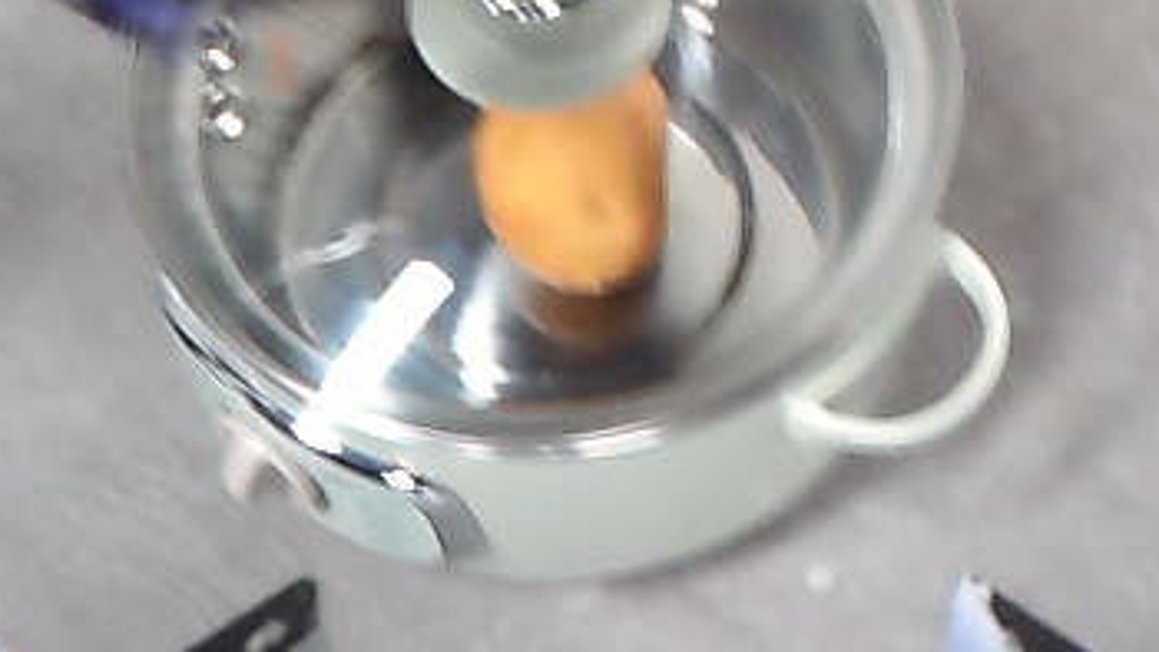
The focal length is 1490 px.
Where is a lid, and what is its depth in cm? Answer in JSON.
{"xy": [332, 259], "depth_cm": 52.0}
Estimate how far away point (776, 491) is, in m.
0.463
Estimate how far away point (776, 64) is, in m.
0.510
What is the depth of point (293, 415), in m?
0.403
